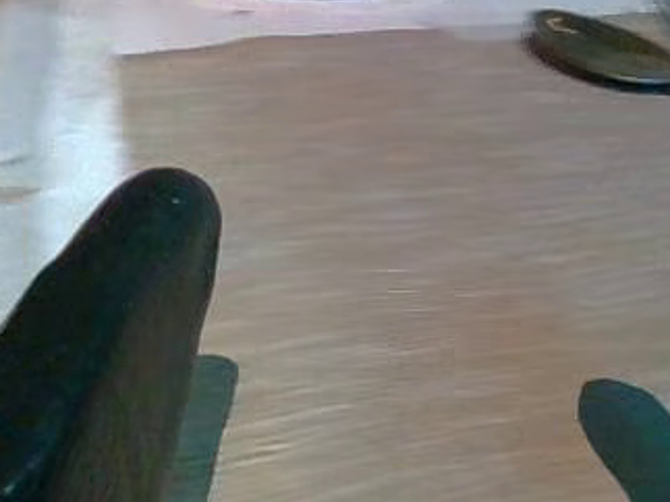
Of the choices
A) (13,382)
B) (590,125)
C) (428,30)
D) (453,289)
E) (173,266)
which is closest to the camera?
(13,382)

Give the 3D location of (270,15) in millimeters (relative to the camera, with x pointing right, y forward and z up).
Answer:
(-25, 332, 94)

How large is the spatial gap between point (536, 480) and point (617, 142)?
12.6 centimetres

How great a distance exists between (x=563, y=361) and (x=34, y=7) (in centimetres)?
27.4

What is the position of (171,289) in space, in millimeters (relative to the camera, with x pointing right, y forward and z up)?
(-16, 84, -4)

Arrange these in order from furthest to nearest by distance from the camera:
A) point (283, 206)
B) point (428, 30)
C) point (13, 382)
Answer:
point (428, 30) > point (283, 206) > point (13, 382)

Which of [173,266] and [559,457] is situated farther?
[559,457]

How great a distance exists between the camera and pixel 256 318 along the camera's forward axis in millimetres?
160

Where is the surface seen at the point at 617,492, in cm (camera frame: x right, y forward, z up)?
(4.1, 12.4, -3.5)

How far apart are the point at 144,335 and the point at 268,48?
0.749 ft

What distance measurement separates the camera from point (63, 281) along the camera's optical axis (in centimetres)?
7.7

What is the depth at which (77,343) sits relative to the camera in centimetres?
6.9

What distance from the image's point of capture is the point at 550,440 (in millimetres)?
132

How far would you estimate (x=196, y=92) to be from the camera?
0.842 ft

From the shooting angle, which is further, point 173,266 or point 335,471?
point 335,471

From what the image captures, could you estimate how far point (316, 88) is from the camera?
26.0 cm

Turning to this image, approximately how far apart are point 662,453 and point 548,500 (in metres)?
0.021

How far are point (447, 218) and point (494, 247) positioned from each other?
1.5cm

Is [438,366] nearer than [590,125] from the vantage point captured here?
Yes

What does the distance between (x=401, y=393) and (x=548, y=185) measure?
0.273 feet

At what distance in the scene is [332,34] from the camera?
0.304 metres

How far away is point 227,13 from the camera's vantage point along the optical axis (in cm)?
33.3

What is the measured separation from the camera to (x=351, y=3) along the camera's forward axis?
349 mm
